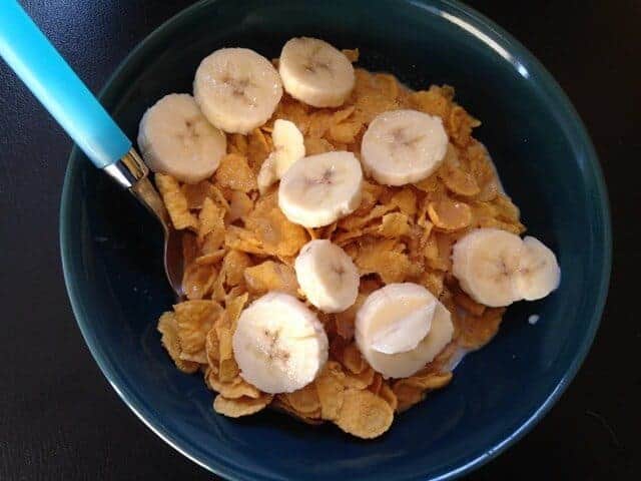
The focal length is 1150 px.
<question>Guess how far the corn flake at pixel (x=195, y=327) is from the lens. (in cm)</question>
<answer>roughly 37.7 centimetres</answer>
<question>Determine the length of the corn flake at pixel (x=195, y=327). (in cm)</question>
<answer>roughly 2.0 centimetres</answer>
